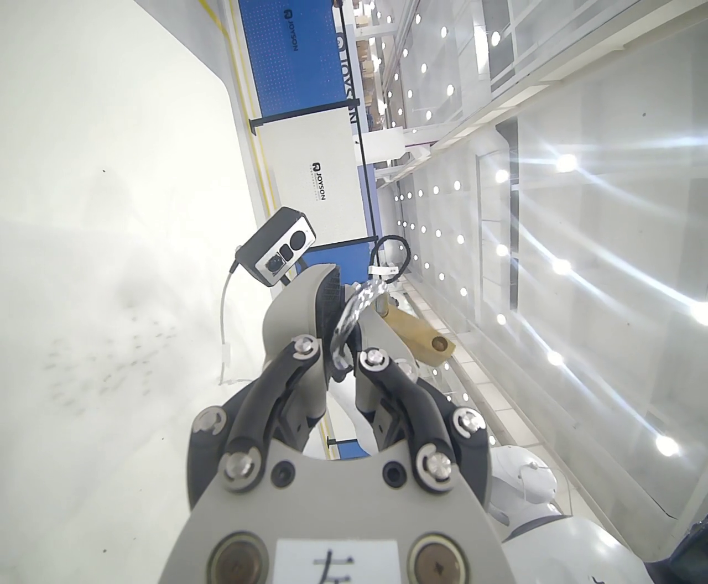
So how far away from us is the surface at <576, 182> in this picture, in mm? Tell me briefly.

The camera sees the surface at <576, 182> at a depth of 3327 mm.

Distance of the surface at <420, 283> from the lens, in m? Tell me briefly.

From where the picture was taken, the surface at <420, 283> is about 7.427 m away.

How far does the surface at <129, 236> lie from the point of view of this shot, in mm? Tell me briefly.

Measured from the camera, the surface at <129, 236> is 256 mm away.

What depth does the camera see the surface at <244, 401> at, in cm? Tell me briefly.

Along the camera's viewing axis, the surface at <244, 401> is 7.6 cm out.

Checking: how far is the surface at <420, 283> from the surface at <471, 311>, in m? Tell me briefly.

The distance of the surface at <420, 283> from the surface at <471, 311> is about 1.786 m.

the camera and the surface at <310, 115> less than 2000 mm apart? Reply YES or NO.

NO.

